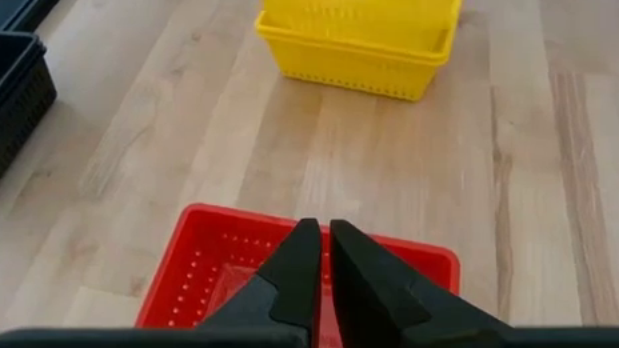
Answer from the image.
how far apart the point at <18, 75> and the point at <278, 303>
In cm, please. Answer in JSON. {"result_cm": 38.0}
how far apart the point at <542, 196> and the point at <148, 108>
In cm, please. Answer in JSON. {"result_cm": 33.2}
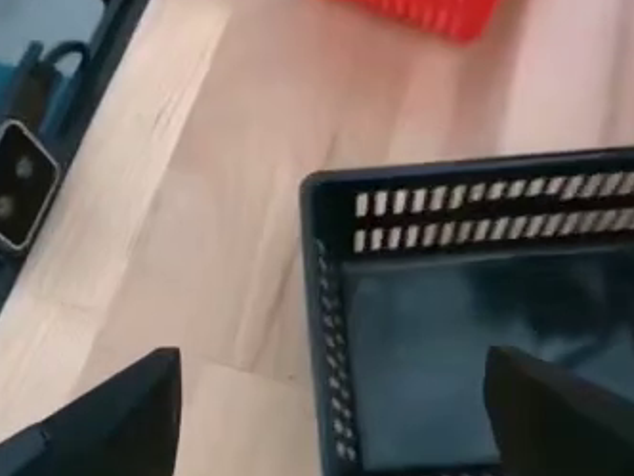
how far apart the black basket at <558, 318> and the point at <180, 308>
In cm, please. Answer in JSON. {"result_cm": 14.9}
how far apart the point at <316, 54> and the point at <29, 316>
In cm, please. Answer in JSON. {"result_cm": 17.6}
